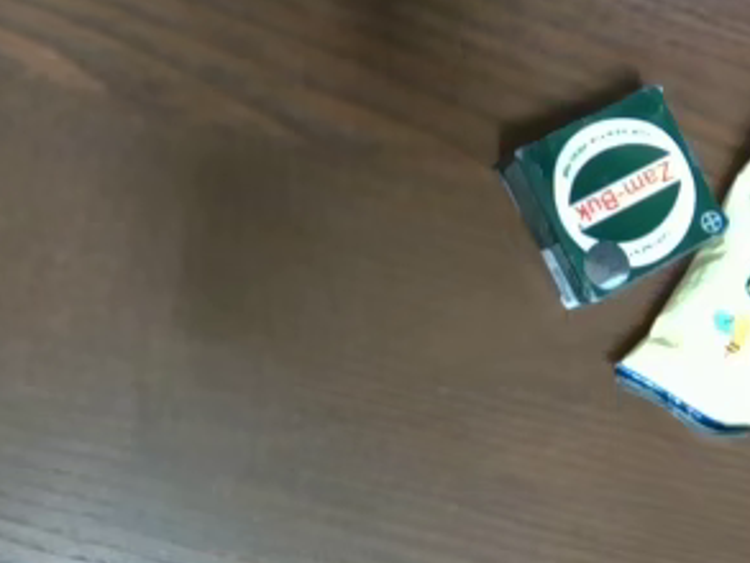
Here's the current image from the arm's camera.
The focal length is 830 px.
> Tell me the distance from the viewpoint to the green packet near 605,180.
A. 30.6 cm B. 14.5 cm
A
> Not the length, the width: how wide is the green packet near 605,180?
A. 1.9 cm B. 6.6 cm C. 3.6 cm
B
